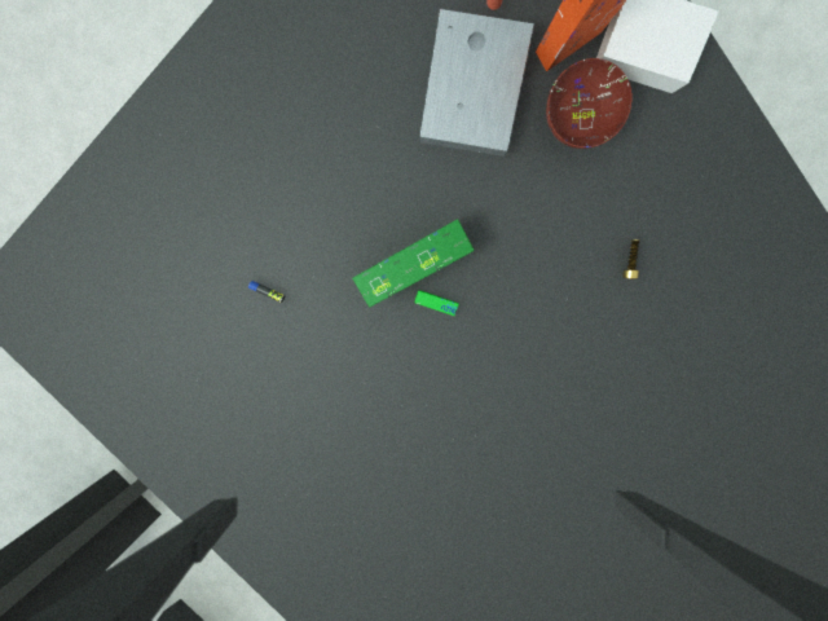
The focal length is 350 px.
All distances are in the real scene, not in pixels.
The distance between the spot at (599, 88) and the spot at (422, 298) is 294 millimeters.
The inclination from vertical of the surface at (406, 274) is 90 degrees.
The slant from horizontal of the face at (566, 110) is 0 degrees.
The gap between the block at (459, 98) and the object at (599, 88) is 29 millimeters.
